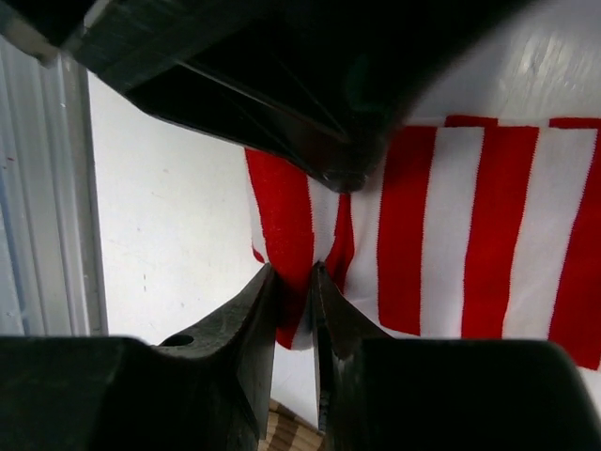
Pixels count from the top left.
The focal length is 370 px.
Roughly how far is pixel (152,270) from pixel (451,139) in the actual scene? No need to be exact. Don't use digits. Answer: seven inches
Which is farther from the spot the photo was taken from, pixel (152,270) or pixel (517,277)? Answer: pixel (152,270)
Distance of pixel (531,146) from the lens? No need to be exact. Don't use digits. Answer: five inches
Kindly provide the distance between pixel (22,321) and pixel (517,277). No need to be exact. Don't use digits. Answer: thirteen inches
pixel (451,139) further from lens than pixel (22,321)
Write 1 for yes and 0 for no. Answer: 0
